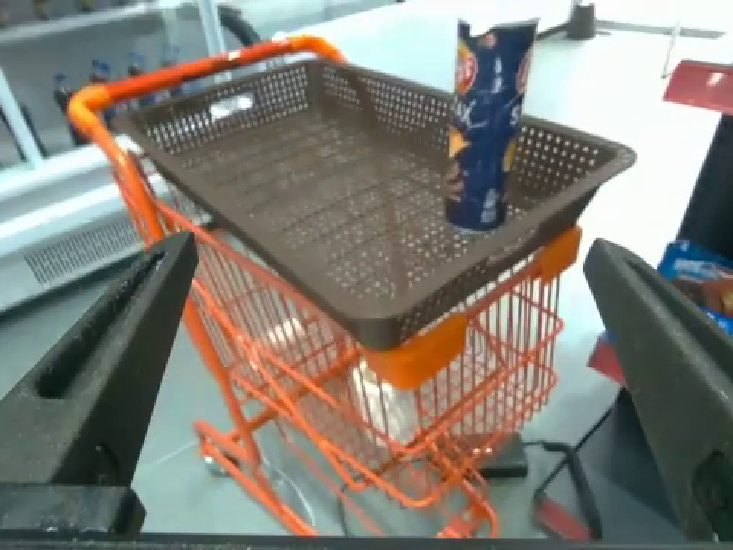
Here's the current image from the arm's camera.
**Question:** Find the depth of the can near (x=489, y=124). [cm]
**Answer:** I'd estimate 45 centimetres.

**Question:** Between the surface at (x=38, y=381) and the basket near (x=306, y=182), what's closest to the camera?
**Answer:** Should be the surface at (x=38, y=381).

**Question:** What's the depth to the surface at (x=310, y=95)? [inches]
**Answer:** 31 inches.

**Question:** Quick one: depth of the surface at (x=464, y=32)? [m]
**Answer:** Roughly 0.41 metres.

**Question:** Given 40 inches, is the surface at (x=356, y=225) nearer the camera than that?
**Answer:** yes

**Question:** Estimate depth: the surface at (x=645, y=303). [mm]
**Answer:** Estimated at 104 millimetres.

